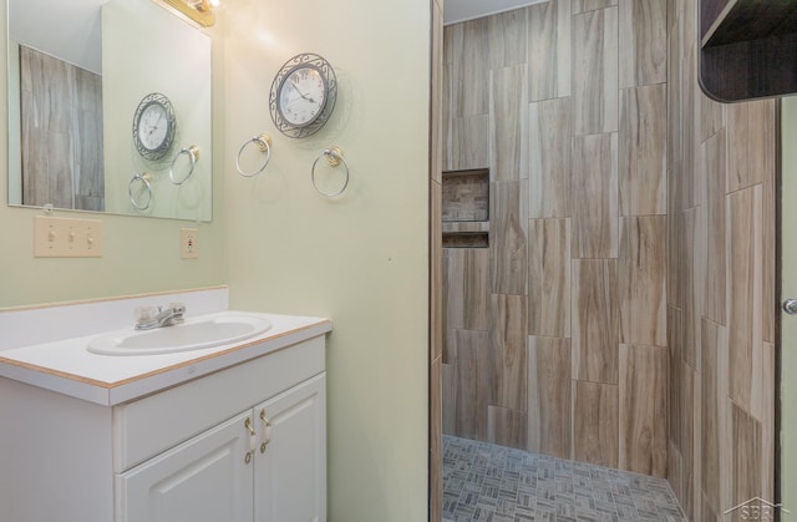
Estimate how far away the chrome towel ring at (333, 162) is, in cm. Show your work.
Edge pixels: (330, 147), (330, 198)
True size ≈ 19.4 cm
Apparent size = 198 - 147 = 51 px
Focal length ≈ 370 px
Distance = focal length * true size / apparent size = 370 * 19.4 / 51 = 140.7 cm
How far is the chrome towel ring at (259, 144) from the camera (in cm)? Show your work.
Edge pixels: (253, 136), (253, 176)
True size ≈ 16.5 cm
Apparent size = 176 - 136 = 40 px
Distance = focal length * true size / apparent size = 370 * 16.5 / 40 = 152.6 cm
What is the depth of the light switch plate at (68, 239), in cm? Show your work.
Edge pixels: (33, 236), (102, 236)
True size ≈ 20.6 cm
Apparent size = 102 - 33 = 69 px
Distance = focal length * true size / apparent size = 370 * 20.6 / 69 = 110.5 cm
